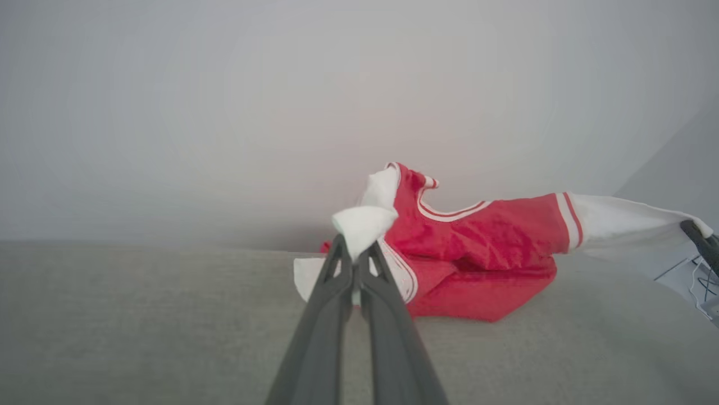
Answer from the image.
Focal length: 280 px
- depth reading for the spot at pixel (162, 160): 29.8 centimetres
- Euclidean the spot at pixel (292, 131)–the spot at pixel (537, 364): 34.1 centimetres
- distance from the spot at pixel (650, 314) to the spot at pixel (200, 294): 60.9 centimetres
